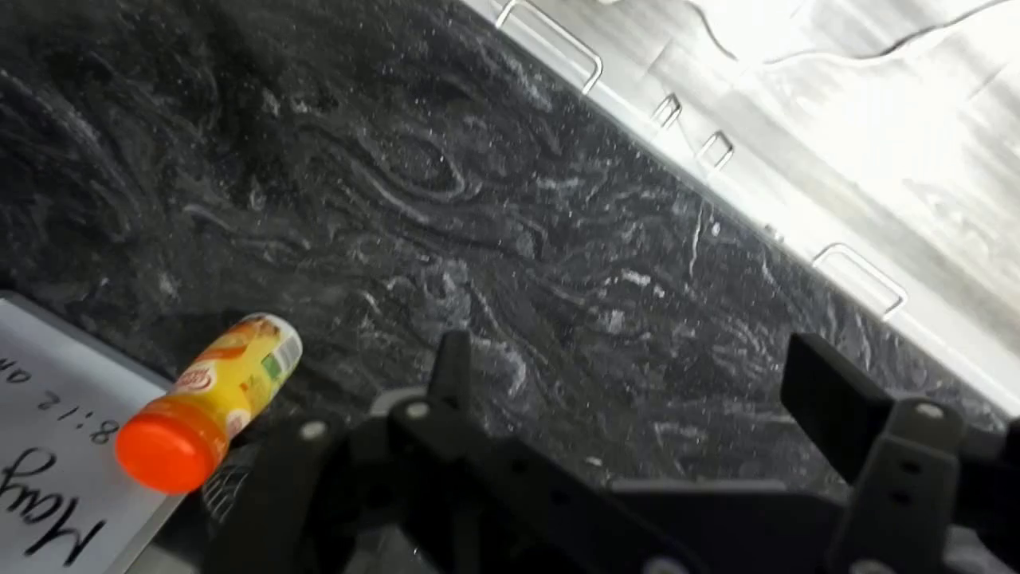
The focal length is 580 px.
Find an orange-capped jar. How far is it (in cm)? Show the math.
Position in the image: (215, 399)
Opposite edges: (182, 373), (241, 431)
Span in the image = √((241 - 182)² + (431 - 373)²) = 83 px
Real span ≈ 6.4 cm
Depth = focal length · real span / span in the image = 580 · 6.4 / 83 = 44.7 cm
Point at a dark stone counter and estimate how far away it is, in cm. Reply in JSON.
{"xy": [398, 199], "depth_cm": 47.0}
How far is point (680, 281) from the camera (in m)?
0.469
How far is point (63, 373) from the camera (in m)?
0.564
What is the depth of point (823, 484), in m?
0.537
